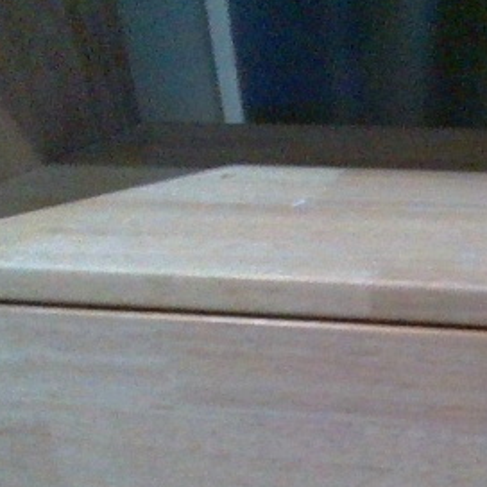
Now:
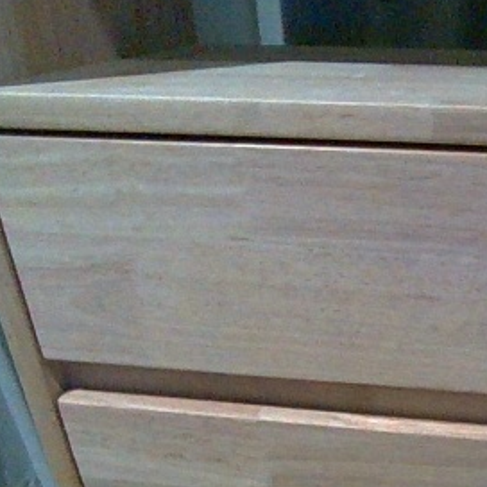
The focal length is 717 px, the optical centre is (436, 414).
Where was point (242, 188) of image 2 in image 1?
[163, 360]
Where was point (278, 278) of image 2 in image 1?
[210, 446]
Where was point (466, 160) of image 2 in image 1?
[410, 337]
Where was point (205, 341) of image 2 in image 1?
out of view
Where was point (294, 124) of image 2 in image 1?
[216, 296]
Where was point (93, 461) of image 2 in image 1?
out of view
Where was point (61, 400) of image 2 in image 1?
out of view
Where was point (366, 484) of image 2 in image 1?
out of view
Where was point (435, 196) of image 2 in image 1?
[378, 372]
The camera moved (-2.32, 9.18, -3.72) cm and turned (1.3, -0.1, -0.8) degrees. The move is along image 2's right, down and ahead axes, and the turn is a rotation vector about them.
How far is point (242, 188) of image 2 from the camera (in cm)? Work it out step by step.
Match in image 1: (163, 360)
Lens distortion: small
Without the rotation = (163, 360) rotated by (-1.3, 0.1, 0.8) degrees = (166, 373)
Parallax in y = 373 − 188 = 185 px
Pixels from centre = 373 − 414 = -41 px
Depth = (focal length × move down − pixels from centre × move ahead) ÷ parallax = (717 × 9.18 − (-41) × (-3.72)) ÷ 185 = (6582.06 − 152.52) ÷ 185 = 6429.54 ÷ 185 = 34.8 cm
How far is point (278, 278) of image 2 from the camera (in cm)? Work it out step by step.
Match in image 1: (210, 446)
Lens distortion: small
Without the rotation = (210, 446) rotated by (-1.3, 0.1, 0.8) degrees = (211, 459)
Parallax in y = 459 − 278 = 181 px
Pixels from centre = 459 − 414 = 45 px
Depth = (focal length × move down − pixels from centre × move ahead) ÷ parallax = (717 × 9.18 − 45 × (-3.72)) ÷ 181 = (6582.06 − (-167.4)) ÷ 181 = 6749.46 ÷ 181 = 37.3 cm
